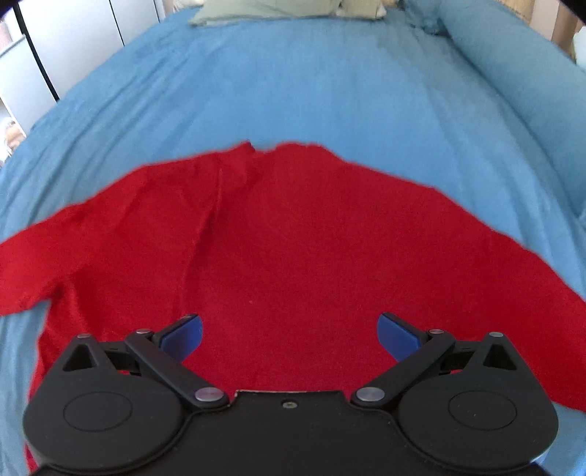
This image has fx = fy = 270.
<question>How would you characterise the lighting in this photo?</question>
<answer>Bright and fairly even.</answer>
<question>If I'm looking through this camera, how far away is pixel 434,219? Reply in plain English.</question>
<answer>It's 21.8 centimetres away.</answer>
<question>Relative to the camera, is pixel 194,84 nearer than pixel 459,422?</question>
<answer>no</answer>
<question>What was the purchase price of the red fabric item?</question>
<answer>The photo cannot show its price.</answer>
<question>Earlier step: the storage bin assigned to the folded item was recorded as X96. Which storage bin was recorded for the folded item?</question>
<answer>The recorded storage bin was X96.</answer>
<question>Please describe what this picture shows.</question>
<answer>A red piece of fabric, apparently a garment, lies spread out on a blue-covered bed, with a dark two-fingered gripper at the bottom of the view.</answer>
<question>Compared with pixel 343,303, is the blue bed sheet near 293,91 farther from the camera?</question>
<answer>yes</answer>
